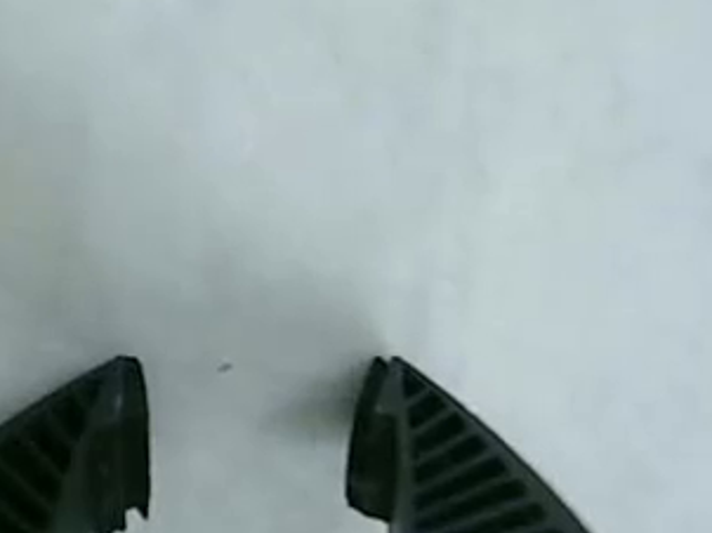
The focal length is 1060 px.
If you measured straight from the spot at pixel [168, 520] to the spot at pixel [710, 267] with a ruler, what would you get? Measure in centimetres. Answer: 7.6 centimetres.
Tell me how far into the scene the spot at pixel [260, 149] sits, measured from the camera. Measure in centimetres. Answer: 12.4 centimetres.
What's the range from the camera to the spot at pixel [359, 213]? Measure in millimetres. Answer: 129 millimetres.
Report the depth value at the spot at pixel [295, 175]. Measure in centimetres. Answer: 12.6 centimetres.
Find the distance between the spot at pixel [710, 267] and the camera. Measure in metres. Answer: 0.143 metres.
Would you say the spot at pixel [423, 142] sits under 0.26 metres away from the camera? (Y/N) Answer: Y.
